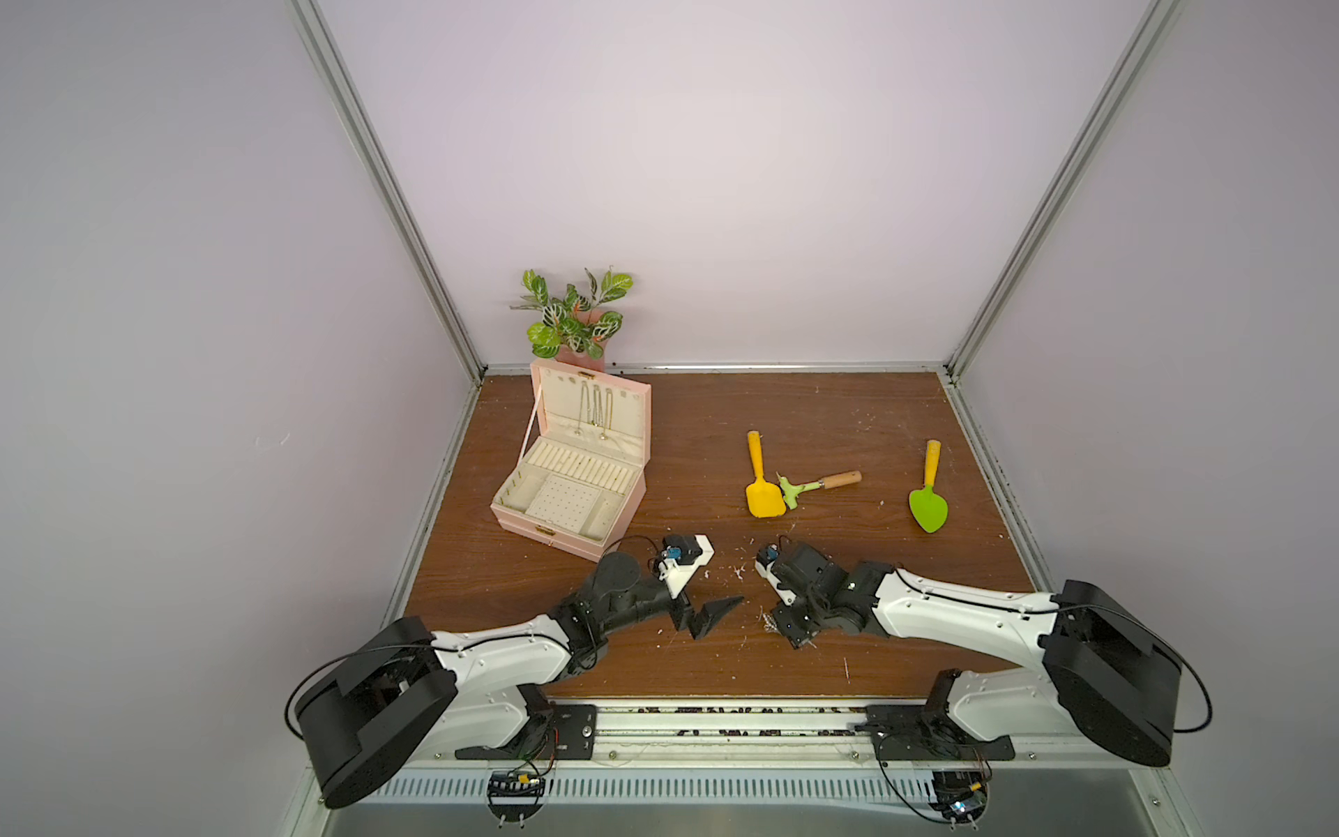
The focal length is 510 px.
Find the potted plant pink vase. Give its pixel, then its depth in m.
(573, 330), 0.906 m
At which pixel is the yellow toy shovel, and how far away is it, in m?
(764, 499), 0.998 m
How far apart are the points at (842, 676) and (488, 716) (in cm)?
53.0
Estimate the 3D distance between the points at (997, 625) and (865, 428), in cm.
66.4
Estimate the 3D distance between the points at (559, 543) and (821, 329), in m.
0.750
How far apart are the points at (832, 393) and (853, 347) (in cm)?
12.5
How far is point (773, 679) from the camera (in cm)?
80.2
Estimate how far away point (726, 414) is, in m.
1.164
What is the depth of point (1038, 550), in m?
0.986
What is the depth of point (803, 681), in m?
0.799
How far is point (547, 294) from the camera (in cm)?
95.8
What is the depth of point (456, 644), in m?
0.497
